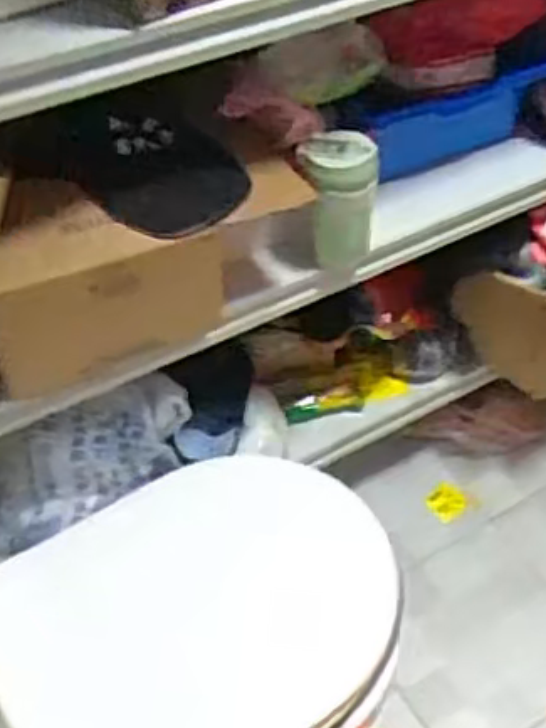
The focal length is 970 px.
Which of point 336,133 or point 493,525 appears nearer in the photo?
point 336,133

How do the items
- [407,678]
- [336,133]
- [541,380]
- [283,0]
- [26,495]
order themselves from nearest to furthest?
[283,0]
[336,133]
[26,495]
[407,678]
[541,380]

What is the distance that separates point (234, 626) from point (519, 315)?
2.081 ft

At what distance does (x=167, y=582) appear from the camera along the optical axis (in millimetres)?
1122

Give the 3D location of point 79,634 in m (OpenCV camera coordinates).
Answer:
(-0.205, 0.289, 1.079)

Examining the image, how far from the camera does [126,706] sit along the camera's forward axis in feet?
3.470

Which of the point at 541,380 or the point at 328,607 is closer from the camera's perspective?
the point at 328,607

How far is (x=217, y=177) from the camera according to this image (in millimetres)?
1052

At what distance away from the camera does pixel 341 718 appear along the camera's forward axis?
0.980 m

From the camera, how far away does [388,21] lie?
1084 millimetres

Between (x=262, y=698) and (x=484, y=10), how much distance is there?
2.693 feet

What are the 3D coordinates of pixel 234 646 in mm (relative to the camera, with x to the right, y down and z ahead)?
(-42, 316, 1113)

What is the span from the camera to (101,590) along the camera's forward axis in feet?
3.617

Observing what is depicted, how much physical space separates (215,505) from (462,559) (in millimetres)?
552

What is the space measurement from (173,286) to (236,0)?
0.308 metres

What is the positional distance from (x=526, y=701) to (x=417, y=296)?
0.605 m

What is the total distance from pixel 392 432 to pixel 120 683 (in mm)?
632

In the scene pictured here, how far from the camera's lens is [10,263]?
0.919m

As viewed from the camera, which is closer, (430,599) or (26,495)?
(26,495)

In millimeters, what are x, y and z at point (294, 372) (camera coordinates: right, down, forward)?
(33, 12, 1442)

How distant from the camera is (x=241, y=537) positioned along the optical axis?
3.770 feet

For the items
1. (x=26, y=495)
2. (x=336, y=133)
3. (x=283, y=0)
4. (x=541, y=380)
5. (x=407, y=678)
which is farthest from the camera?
(x=541, y=380)

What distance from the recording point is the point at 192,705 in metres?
1.079
